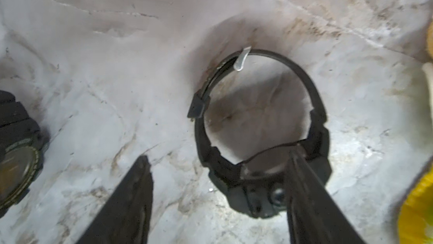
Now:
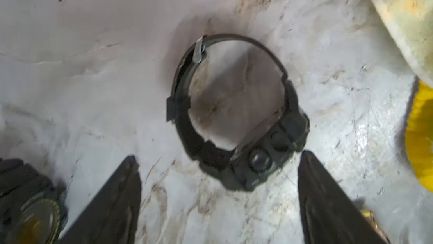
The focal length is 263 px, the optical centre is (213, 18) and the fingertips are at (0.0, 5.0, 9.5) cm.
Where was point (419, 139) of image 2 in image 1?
[415, 217]
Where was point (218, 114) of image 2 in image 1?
[231, 123]
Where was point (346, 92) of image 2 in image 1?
[362, 148]
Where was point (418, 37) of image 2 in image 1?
out of view
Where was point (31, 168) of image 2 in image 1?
[22, 108]
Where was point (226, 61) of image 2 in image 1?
[257, 76]
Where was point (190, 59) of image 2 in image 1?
[231, 65]
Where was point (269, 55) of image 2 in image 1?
[307, 89]
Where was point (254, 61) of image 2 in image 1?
[284, 87]
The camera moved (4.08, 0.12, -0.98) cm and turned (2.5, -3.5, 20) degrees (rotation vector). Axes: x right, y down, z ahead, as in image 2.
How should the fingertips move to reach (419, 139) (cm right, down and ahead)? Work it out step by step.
Match in image 1: (415, 217)
Lens distortion: small
Without the rotation = (415, 217) rotated by (-2.5, 3.5, -20) degrees = (513, 155)
Parallax in x = 513 - 419 = 94 px
Pixels from centre = 513 - 213 = 300 px
Depth = (focal length * move right - pixels from centre * move ahead) / parallax = (263 * 4.08 - 300 * (-0.98)) / 94 = (1073.04 - (-294)) / 94 = 1367.04 / 94 = 14.5 cm
Right of the camera ~ 11.4 cm
Down from the camera ~ 6.2 cm
Offset = (right, down, depth) - fingertips = (11.4, 6.2, 14.5) - (0.0, 5.0, 9.5) = (11.4, 1.2, 5.0) cm
Would closing now pinch that exact spot? no
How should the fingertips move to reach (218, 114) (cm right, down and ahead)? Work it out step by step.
Match in image 1: (231, 123)
Lens distortion: small
Without the rotation = (231, 123) rotated by (-2.5, 3.5, -20) degrees = (285, 122)
Parallax in x = 285 - 218 = 67 px
Pixels from centre = 285 - 213 = 72 px
Depth = (focal length * move right - pixels from centre * move ahead) / parallax = (263 * 4.08 - 72 * (-0.98)) / 67 = (1073.04 - (-70.56)) / 67 = 1143.6 / 67 = 17.1 cm
Right of the camera ~ 0.3 cm
Down from the camera ~ 5.8 cm
Offset = (right, down, depth) - fingertips = (0.3, 5.8, 17.1) - (0.0, 5.0, 9.5) = (0.3, 0.8, 7.6) cm
Would closing now pinch that exact spot? no
